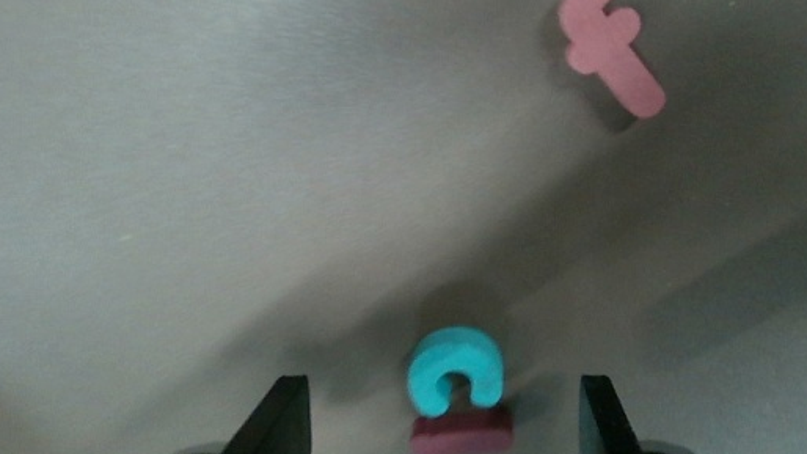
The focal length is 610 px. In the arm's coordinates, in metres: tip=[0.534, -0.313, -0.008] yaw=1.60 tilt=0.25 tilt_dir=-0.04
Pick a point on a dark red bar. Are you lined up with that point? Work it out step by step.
Dark red bar: pixel (459, 431)
Spot straight below the gripper: (444, 400)
Error right in the image ≈ 0.004 m
Error up in the image ≈ -0.006 m
Image right, in the arm's axes = (cos(yaw), sin(yaw)) = (cos(1.60), sin(1.60)) = (-0.029, 1.000)
Image up, in the arm's axes = (-sin(yaw), cos(yaw)) = (-1.000, -0.029)
Move = error right * image right + error up * image up = 0.004 * (-0.029, 1.000) + (-0.006) * (-1.000, -0.029) = (0.006, 0.004) m
New position = tip + move = (0.534, -0.313) + (0.006, 0.004) = (0.540, -0.309) m
Length of the move = sqrt(0.006^2 + 0.004^2) = 0.007 m
Lined up (within 0.02 m)? 0.007 < 0.02, so yes
